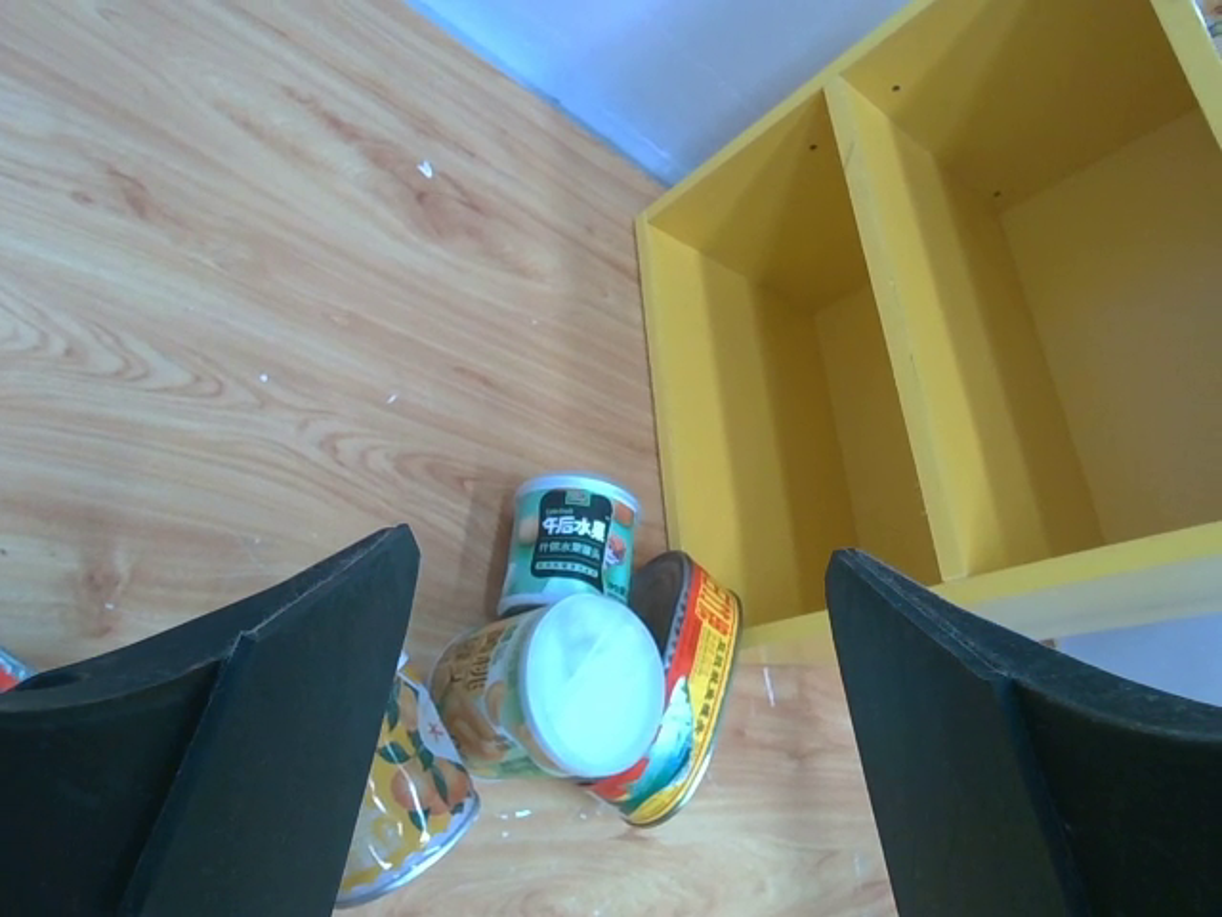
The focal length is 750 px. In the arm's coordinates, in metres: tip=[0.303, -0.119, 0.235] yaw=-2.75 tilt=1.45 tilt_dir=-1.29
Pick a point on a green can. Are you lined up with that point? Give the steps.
Green can: at (575, 520)
Spot straight below the gripper: (245, 718)
Gap right in the image ≈ 0.111 m
Gap up in the image ≈ 0.104 m
Image right, in the arm's axes = (cos(yaw), sin(yaw)) = (cos(-2.75), sin(-2.75)) = (-0.924, -0.382)
Image up, in the arm's axes = (-sin(yaw), cos(yaw)) = (0.382, -0.924)
Move = gap right · image right + gap up · image up = 0.111 · (-0.924, -0.382) + 0.104 · (0.382, -0.924) = (-0.063, -0.138) m
Target = tip + move = (0.303, -0.119) + (-0.063, -0.138) = (0.240, -0.257) m
Distance to move = √((-0.063)² + (-0.138)²) = 0.152 m
Lined up (within 0.02 m)? 0.152 ≥ 0.02, so no
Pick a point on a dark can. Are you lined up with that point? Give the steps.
Dark can: at (690, 612)
Spot straight below the gripper: (245, 718)
Gap right in the image ≈ 0.187 m
Gap up in the image ≈ 0.074 m
Image right, in the arm's axes = (cos(yaw), sin(yaw)) = (cos(-2.75), sin(-2.75)) = (-0.924, -0.382)
Image up, in the arm's axes = (-sin(yaw), cos(yaw)) = (0.382, -0.924)
Move = gap right · image right + gap up · image up = 0.187 · (-0.924, -0.382) + 0.074 · (0.382, -0.924) = (-0.145, -0.140) m
Target = tip + move = (0.303, -0.119) + (-0.145, -0.140) = (0.158, -0.259) m
Distance to move = √((-0.145)² + (-0.140)²) = 0.202 m
Lined up (within 0.02 m)? 0.202 ≥ 0.02, so no
